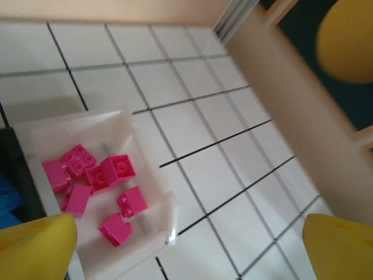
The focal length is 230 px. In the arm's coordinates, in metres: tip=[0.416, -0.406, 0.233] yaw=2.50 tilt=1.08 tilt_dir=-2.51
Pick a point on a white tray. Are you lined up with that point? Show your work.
White tray: at (153, 175)
Spot straight below the gripper: (94, 259)
Error right in the picture ~ 0.038 m
Error up in the picture ~ 0.085 m
Picture right, in the arm's axes = (cos(yaw), sin(yaw)) = (cos(2.50), sin(2.50)) = (-0.801, 0.598)
Picture up, in the arm's axes = (-sin(yaw), cos(yaw)) = (-0.598, -0.801)
Move = error right * picture right + error up * picture up = 0.038 * (-0.801, 0.598) + 0.085 * (-0.598, -0.801) = (-0.081, -0.045) m
Goal = tip + move = (0.416, -0.406) + (-0.081, -0.045) = (0.335, -0.451) m
Distance to move = sqrt((-0.081)**2 + (-0.045)**2) = 0.093 m
Lined up (within 0.02 m)? 0.093 >= 0.02, so no
